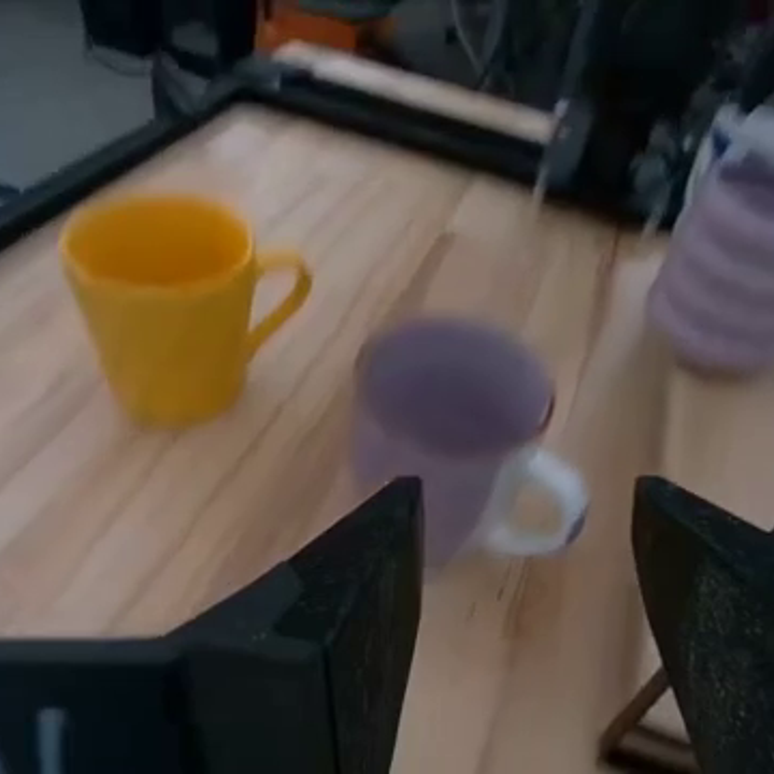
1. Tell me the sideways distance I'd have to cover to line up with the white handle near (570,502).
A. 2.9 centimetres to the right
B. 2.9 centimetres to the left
A
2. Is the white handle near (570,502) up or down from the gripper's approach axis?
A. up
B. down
B
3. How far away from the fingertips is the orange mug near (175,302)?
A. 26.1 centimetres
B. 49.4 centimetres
A
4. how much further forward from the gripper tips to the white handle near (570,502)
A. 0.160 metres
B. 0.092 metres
A
